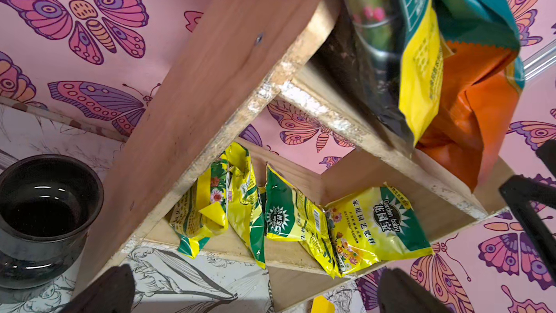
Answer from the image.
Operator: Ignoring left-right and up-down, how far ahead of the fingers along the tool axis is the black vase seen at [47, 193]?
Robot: 178 millimeters.
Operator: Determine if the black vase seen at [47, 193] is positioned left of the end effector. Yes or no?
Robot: Yes.
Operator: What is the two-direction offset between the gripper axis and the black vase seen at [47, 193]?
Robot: 238 millimeters left, 106 millimeters down.
